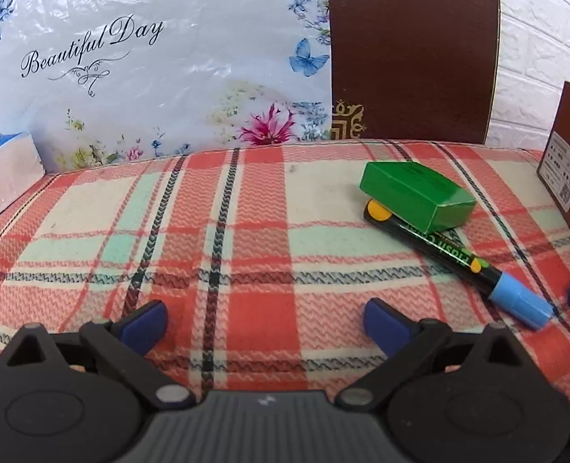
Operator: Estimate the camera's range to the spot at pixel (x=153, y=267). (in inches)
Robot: 6.4in
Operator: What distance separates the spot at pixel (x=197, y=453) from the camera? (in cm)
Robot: 4.3cm
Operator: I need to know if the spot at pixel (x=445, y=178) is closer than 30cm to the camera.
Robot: Yes
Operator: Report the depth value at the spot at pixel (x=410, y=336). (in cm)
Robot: 9.5cm
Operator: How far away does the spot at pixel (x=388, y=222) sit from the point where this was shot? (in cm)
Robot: 18.4cm
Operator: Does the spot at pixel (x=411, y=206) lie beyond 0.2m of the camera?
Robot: No
